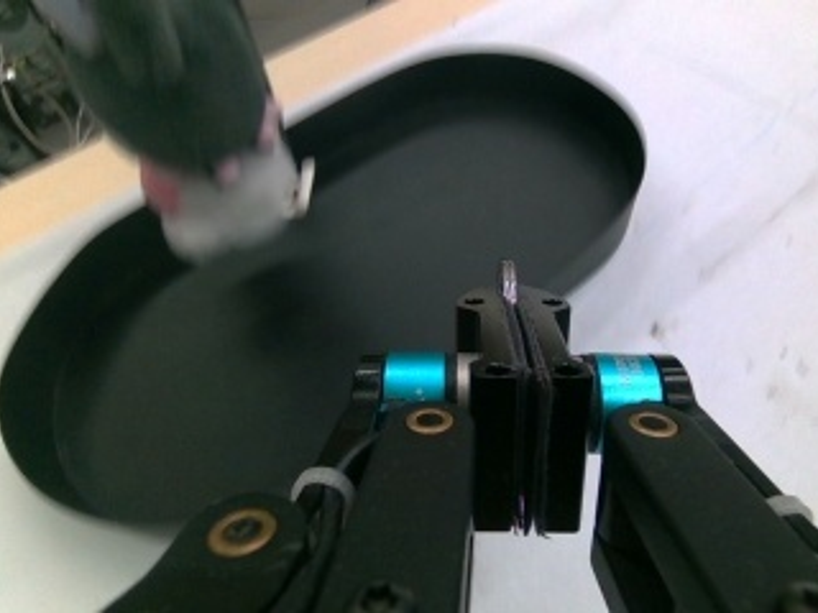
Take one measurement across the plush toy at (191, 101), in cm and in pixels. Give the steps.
Actual size ≈ 5.1 cm
Opposite edges: (114, 136), (263, 69)
Size in pixels = √((263 − 114)² + (136 − 69)²) = 163 px
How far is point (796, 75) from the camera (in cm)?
33.0
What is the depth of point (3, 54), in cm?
122.3
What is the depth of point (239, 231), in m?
0.215
